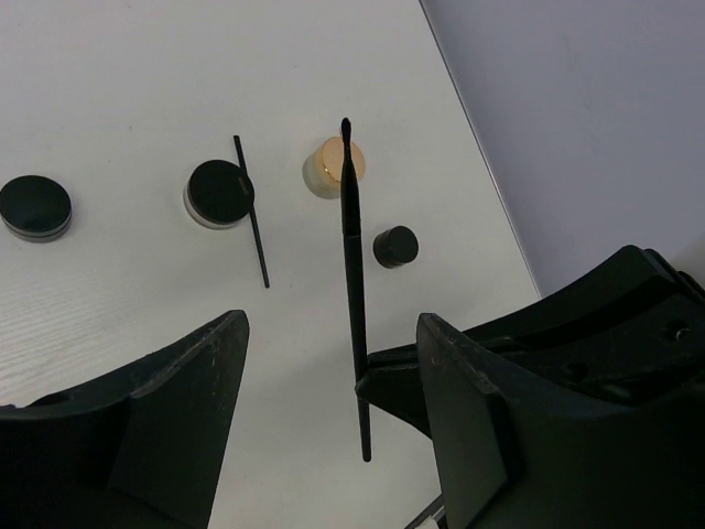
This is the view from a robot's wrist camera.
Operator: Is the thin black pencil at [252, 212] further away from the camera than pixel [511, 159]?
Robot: No
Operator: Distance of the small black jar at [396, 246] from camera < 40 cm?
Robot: No
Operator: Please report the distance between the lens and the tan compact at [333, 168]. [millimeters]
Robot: In this image, the depth of the tan compact at [333, 168] is roughly 447 mm.
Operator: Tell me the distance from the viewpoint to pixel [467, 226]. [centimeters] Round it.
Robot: The z-distance from the camera to pixel [467, 226] is 61 cm.
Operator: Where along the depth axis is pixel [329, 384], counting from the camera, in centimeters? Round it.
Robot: The estimated depth of pixel [329, 384] from the camera is 45 cm.
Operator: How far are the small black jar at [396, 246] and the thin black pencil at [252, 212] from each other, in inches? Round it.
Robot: The small black jar at [396, 246] and the thin black pencil at [252, 212] are 6 in apart.
